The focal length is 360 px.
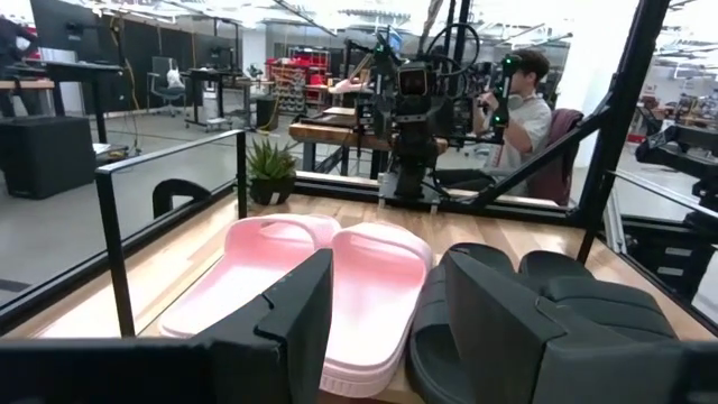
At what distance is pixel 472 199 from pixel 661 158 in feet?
1.811

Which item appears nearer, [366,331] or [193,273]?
[366,331]

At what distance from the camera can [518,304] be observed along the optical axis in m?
0.071

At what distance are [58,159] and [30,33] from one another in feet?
4.448

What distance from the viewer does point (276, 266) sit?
0.368 m

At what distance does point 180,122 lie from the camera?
4802 mm

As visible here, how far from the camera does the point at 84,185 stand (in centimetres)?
327.9

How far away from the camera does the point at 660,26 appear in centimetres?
60.3

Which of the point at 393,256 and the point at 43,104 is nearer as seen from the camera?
the point at 393,256

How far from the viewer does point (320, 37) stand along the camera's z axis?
4.368 m

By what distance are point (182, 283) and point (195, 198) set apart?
0.268m

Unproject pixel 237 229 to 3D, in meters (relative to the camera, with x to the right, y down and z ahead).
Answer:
(-0.121, 0.024, 0.353)

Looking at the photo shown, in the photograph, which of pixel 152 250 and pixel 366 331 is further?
pixel 152 250

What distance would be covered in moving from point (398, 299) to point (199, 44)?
5.120m

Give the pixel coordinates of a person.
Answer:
[527,101]

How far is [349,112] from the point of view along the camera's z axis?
2251 millimetres

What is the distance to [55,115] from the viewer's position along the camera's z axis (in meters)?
3.355

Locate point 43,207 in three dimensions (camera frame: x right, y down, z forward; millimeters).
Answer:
(-2476, 14, 2796)
